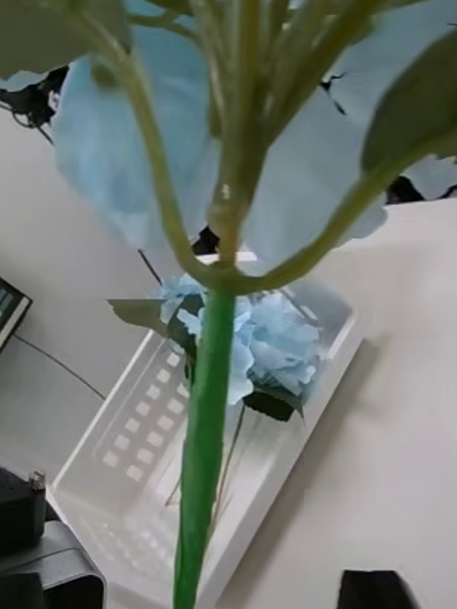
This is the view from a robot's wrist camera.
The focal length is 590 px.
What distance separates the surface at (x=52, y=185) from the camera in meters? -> The camera is 2.13 m from the surface at (x=52, y=185).
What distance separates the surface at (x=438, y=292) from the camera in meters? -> The camera is 0.58 m from the surface at (x=438, y=292).
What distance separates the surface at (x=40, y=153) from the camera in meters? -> The camera is 2.10 m from the surface at (x=40, y=153).
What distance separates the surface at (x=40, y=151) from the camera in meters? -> The camera is 2.09 m from the surface at (x=40, y=151).
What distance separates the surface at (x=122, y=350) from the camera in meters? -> The camera is 2.31 m from the surface at (x=122, y=350).
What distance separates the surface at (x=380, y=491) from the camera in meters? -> The camera is 0.49 m from the surface at (x=380, y=491).
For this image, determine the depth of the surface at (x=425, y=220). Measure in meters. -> The surface at (x=425, y=220) sits about 0.67 m away.
